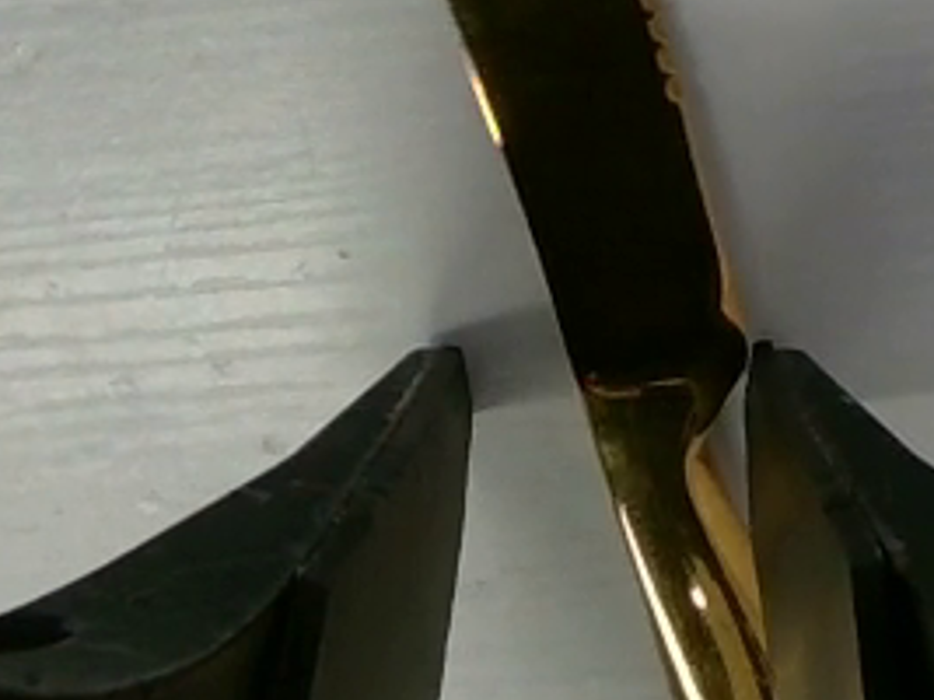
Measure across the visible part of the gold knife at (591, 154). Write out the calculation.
True span ≈ 1.8 cm
Edge pixels: (512, 180), (682, 125)
Span in the image = √((682 − 512)² + (180 − 125)²) = 179 px
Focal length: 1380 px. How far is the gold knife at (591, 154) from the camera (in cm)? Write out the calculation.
Depth = focal length × true span / span in the image = 1380 × 1.8 / 179 = 13.9 cm
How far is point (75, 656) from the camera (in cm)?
6.6
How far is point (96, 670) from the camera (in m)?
0.063
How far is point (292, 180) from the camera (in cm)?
14.0
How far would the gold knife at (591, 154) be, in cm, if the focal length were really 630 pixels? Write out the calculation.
Depth = focal length × true span / span in the image = 630 × 1.8 / 179 = 6.3 cm
